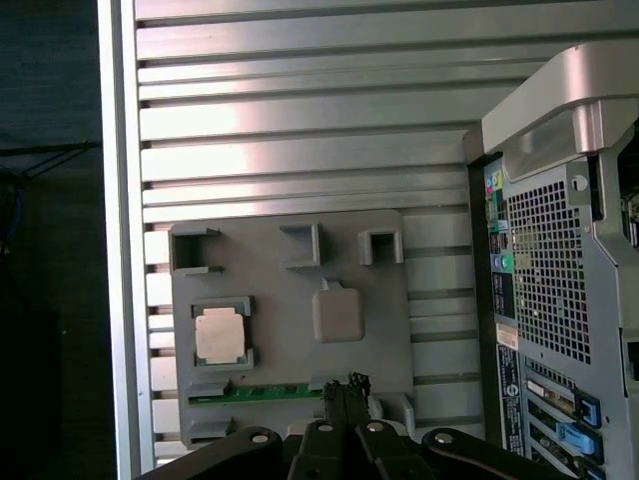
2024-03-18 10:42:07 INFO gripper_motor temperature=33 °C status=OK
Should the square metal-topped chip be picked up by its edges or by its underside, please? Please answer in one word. Edges
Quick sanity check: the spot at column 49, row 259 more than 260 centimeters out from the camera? no
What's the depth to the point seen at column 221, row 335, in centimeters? I'd estimate 35.2 centimeters.
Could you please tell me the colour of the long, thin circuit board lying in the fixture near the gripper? The long, thin circuit board is green.
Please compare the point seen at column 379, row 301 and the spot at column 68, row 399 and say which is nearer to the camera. That's the point seen at column 379, row 301.
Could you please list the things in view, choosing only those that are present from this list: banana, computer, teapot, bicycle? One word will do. Computer
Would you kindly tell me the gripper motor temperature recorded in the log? 33 °C
